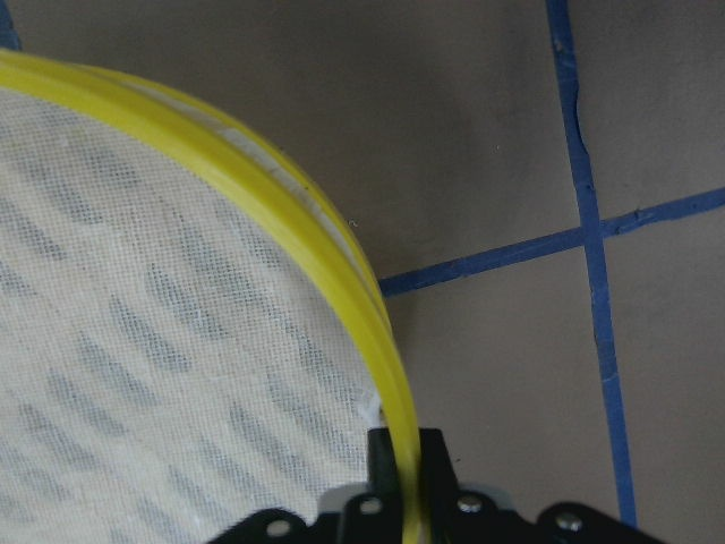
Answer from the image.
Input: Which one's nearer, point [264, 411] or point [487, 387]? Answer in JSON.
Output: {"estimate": "point [264, 411]"}
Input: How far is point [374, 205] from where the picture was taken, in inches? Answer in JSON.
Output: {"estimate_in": 10.1}
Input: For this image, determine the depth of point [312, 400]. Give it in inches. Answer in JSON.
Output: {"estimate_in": 6.6}
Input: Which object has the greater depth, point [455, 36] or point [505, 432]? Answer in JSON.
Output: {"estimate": "point [505, 432]"}
